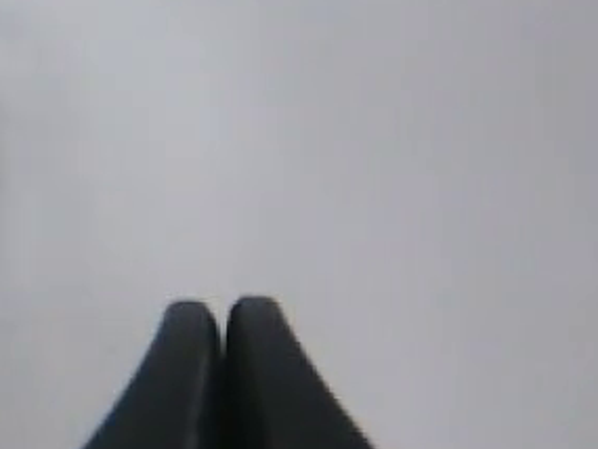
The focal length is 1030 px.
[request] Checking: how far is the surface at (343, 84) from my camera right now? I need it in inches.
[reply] 25.5 inches.
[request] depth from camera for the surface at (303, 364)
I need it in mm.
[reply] 99 millimetres.
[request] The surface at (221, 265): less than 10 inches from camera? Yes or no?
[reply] No.
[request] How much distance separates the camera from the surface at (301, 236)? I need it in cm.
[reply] 68.3 centimetres.
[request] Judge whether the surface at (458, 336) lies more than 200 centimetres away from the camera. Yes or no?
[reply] No.
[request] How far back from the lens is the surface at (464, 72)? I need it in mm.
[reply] 645 millimetres.
